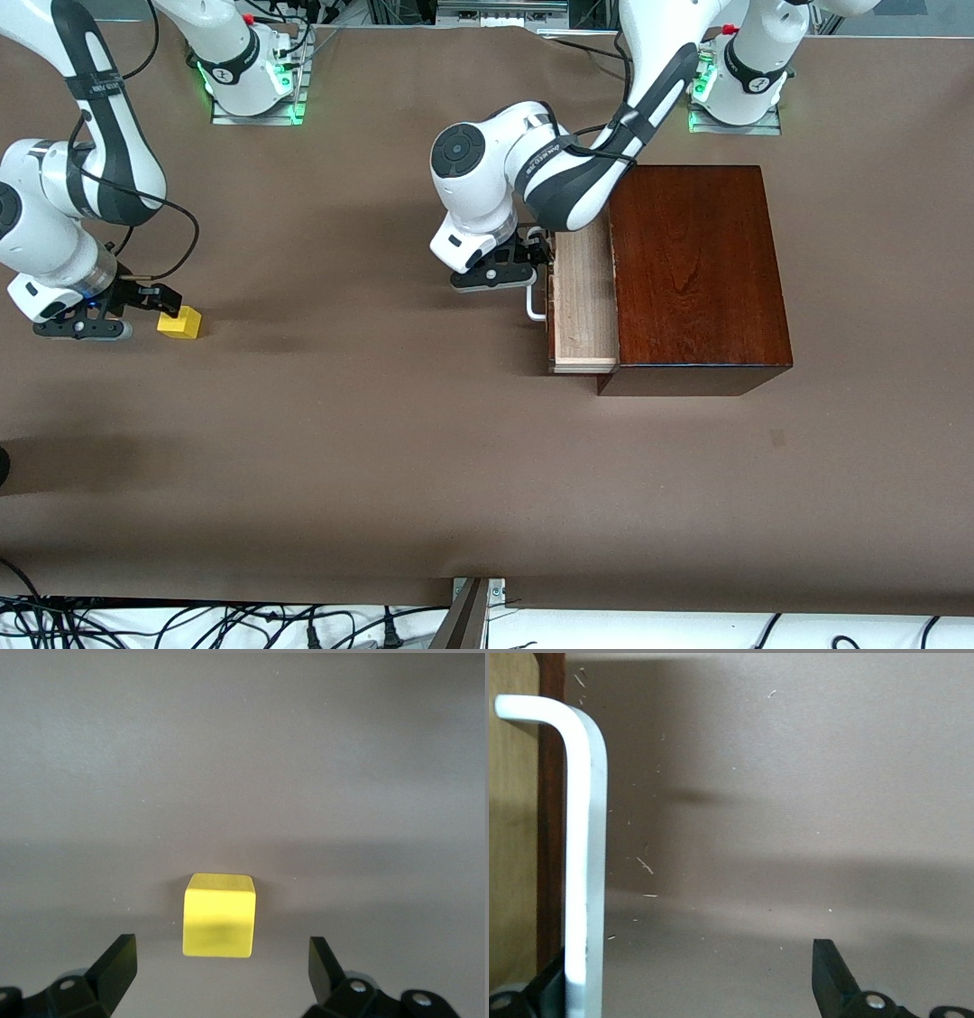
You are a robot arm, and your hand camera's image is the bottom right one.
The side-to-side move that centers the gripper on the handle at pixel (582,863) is 32 mm to the left.
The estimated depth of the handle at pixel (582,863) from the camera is 107 mm.
